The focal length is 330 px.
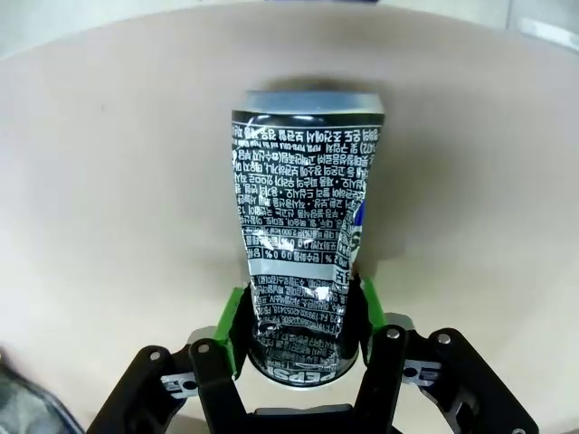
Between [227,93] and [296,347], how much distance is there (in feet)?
0.361

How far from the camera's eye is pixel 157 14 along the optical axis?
0.409 ft

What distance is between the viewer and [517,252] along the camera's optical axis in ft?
0.452

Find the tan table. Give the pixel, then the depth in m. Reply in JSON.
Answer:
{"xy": [109, 164], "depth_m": 0.158}

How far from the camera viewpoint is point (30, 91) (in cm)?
15.0

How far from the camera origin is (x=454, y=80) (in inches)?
4.58

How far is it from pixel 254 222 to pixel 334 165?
1.26 inches

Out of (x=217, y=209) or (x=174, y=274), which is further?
(x=174, y=274)

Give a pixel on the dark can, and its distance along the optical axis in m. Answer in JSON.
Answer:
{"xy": [302, 235], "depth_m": 0.106}

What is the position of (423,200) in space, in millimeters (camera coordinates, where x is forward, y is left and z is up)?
(138, -60, 10)

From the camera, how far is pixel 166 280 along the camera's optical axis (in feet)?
0.593

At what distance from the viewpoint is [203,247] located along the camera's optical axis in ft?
0.548

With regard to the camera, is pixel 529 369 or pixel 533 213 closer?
pixel 533 213

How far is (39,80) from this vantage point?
0.146m

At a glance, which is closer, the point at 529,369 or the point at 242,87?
the point at 242,87

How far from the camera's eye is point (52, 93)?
0.148m

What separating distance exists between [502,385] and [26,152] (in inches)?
10.63

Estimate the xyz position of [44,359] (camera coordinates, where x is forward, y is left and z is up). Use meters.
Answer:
(0.267, 0.266, -0.148)

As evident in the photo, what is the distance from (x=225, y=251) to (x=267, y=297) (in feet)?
0.178
